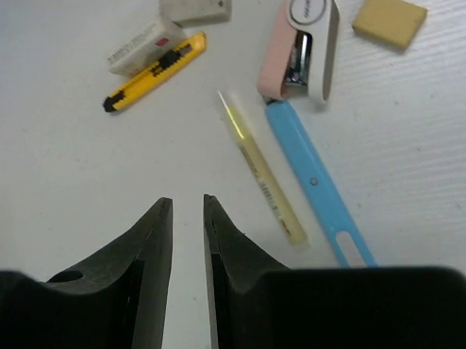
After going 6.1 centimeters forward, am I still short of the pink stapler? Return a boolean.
True
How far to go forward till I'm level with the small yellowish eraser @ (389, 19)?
10.7 centimeters
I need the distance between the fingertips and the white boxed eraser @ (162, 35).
15.1 centimeters
